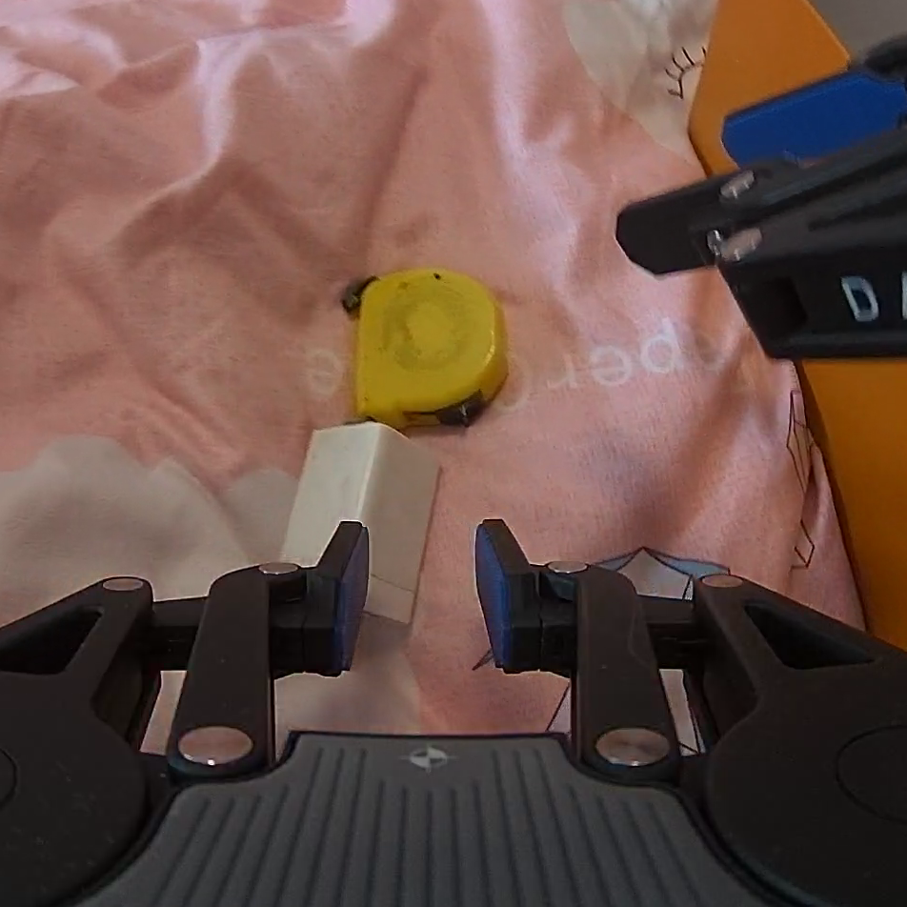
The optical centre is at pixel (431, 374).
What is the position of the yellow plastic tape measure in meters, measured from the camera along the axes x forward, y right, z down?
0.233, 0.002, -0.001

